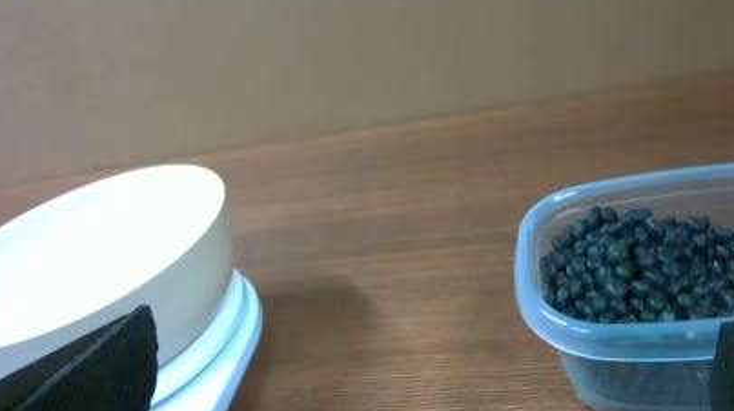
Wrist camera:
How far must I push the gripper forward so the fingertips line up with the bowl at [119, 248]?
26.1 centimetres
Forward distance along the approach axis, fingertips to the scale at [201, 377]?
16.5 centimetres
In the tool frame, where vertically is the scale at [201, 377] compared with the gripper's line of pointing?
18.8 centimetres down
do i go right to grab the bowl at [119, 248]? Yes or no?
No
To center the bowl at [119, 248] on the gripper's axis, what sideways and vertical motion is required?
22.5 centimetres left, 17.1 centimetres down
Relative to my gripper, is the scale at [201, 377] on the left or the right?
Left
